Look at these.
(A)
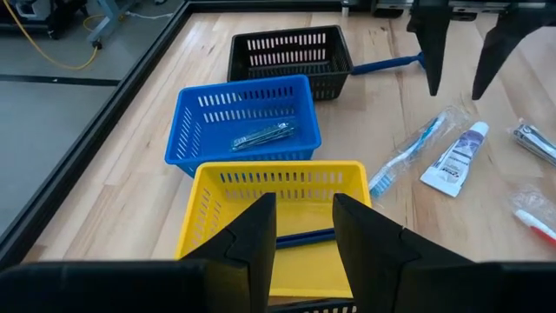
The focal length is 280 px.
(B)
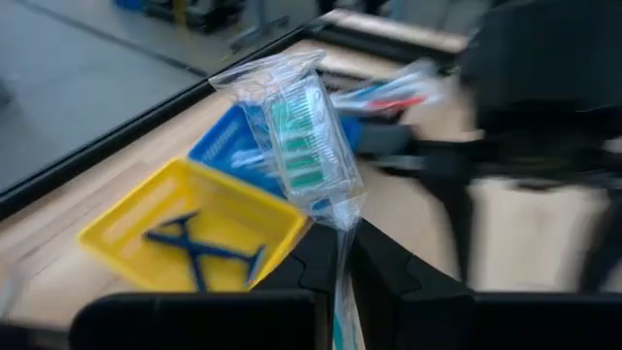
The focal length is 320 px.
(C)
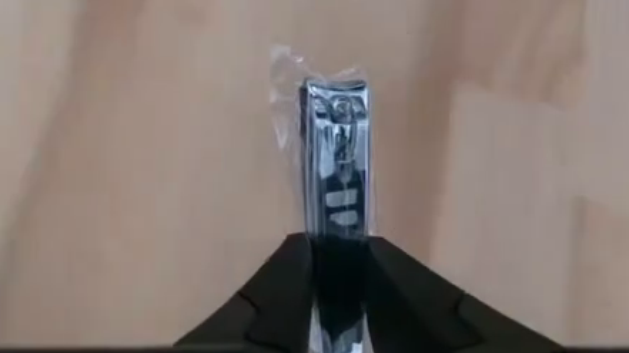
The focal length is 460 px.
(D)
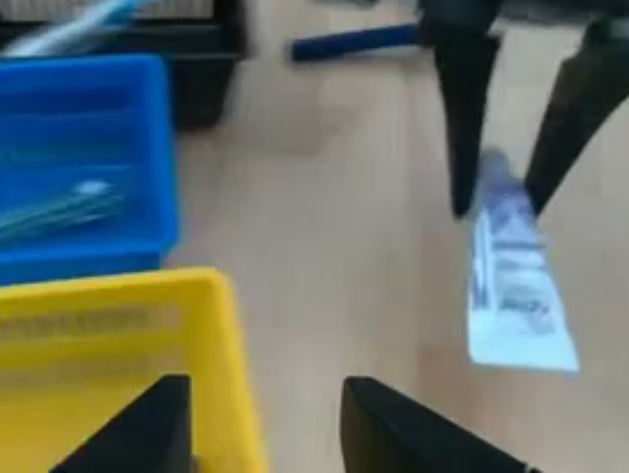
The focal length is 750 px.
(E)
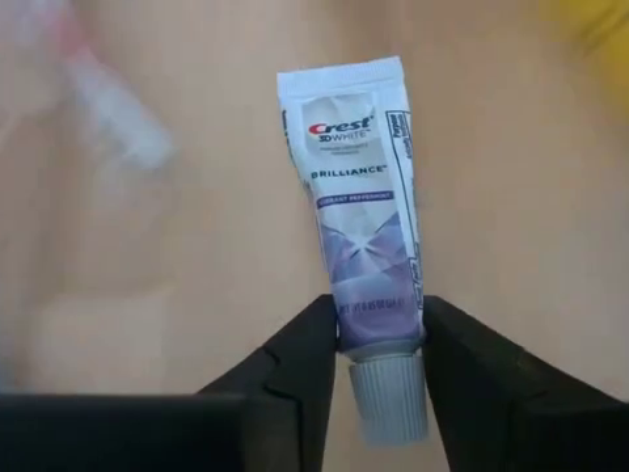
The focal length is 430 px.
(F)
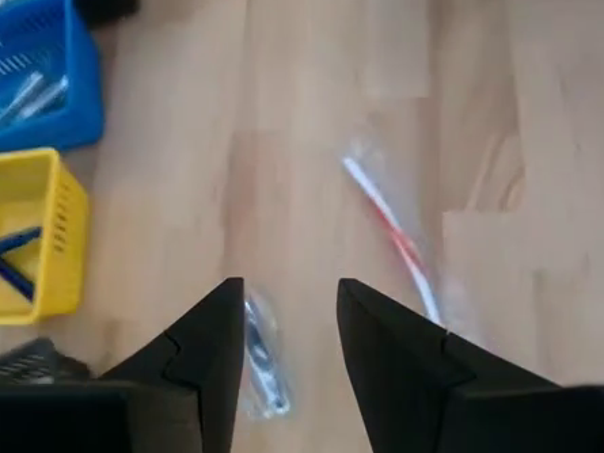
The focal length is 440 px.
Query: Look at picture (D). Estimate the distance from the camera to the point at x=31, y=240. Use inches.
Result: 12.7
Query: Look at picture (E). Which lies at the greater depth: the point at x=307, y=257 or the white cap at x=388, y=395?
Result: point at x=307, y=257
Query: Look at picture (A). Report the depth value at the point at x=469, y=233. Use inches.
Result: 10.3
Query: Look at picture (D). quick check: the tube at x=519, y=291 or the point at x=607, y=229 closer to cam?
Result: tube at x=519, y=291
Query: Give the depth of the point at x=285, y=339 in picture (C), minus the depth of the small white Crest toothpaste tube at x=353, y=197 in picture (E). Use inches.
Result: -1.6
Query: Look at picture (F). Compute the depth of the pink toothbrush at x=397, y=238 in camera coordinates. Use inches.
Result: 11.0
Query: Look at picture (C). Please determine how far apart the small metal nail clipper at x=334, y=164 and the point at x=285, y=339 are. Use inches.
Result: 1.7
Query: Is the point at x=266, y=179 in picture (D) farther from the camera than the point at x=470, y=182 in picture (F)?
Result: yes
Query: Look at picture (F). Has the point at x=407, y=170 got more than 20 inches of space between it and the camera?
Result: no
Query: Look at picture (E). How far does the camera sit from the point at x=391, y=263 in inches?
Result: 3.8
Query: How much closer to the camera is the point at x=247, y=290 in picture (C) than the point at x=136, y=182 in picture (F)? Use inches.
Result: 9.6
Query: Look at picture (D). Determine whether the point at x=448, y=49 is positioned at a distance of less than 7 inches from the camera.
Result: no
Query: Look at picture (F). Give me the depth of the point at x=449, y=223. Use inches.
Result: 10.9
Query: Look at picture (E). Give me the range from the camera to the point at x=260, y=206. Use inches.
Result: 6.3
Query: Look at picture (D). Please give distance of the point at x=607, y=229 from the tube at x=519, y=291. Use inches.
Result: 4.3
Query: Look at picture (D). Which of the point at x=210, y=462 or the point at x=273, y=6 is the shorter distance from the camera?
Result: point at x=210, y=462
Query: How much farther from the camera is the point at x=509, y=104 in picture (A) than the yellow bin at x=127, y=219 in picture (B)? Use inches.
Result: 3.0
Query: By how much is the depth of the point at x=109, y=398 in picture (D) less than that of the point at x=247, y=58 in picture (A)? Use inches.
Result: 6.0
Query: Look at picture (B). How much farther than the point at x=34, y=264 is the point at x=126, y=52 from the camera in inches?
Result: 89.6
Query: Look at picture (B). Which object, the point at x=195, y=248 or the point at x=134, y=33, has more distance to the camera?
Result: point at x=134, y=33
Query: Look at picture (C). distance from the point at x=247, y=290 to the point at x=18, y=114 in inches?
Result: 5.0
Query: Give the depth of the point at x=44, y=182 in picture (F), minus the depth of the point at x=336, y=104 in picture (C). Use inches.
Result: 8.0
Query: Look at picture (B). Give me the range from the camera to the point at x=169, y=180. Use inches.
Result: 12.2
